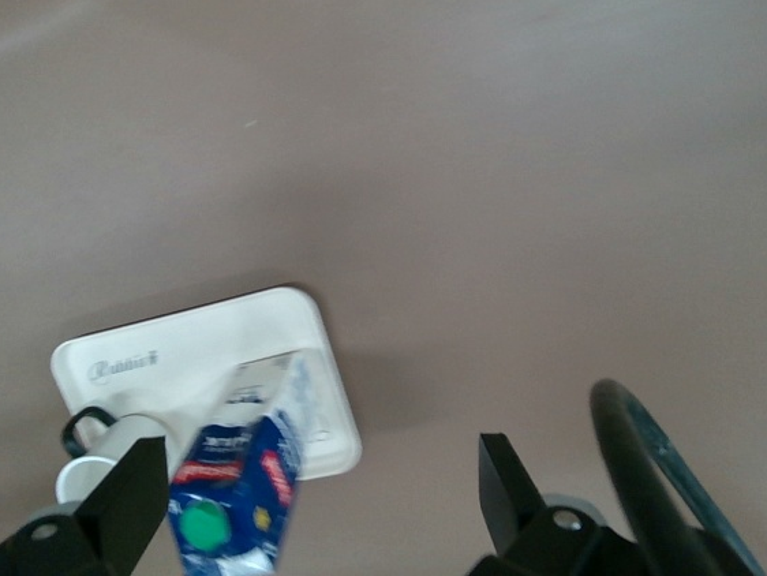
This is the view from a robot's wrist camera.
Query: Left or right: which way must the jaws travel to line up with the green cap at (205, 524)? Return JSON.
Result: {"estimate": "left"}
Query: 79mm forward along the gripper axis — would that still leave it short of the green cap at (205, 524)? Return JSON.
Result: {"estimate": true}
